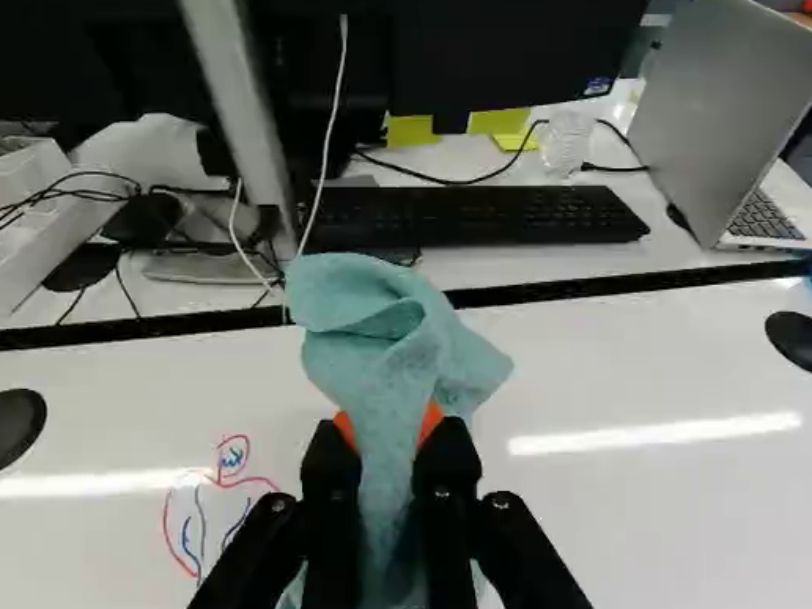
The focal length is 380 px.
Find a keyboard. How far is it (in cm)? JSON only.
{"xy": [359, 217], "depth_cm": 46.9}
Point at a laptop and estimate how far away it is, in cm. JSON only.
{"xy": [740, 73], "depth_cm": 40.6}
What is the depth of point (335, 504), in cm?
12.2
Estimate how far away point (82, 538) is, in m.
0.283
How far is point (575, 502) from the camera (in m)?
0.301
